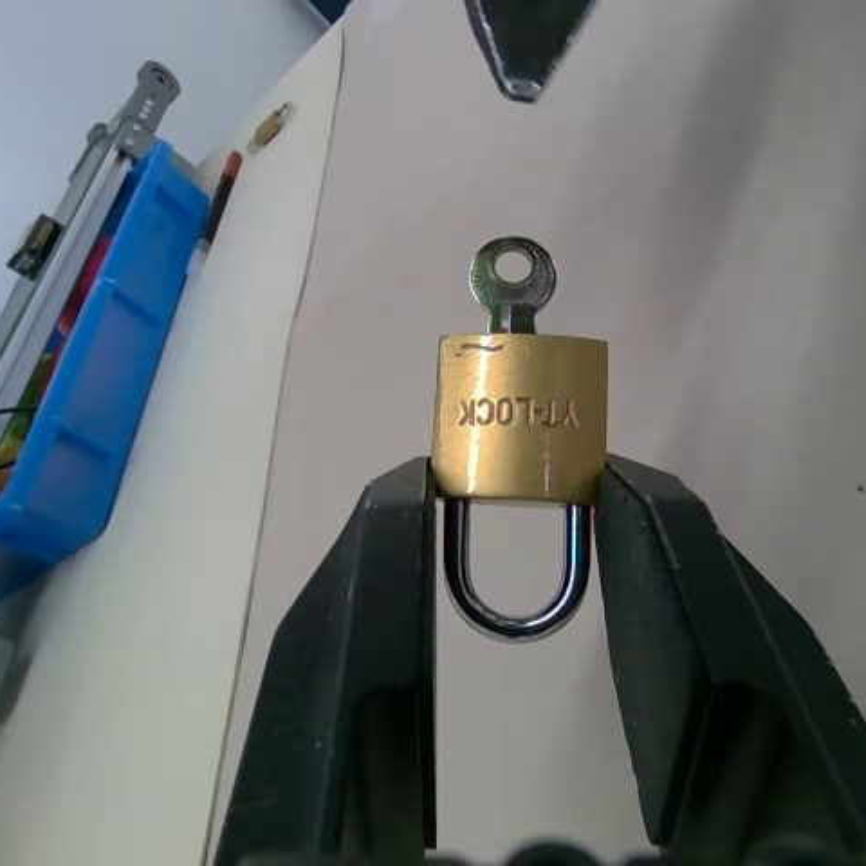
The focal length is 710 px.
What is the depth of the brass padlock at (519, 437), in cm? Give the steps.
Physical span ≈ 5.8 cm
Endpoints: (507, 639), (532, 243)
Span in the image = √((532 - 507)² + (639 - 243)²) = 397 px
Distance from the camera = focal length × physical span / span in the image = 710 × 5.8 / 397 = 10.4 cm
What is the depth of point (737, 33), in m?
0.23
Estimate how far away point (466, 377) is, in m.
0.10
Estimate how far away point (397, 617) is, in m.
0.07
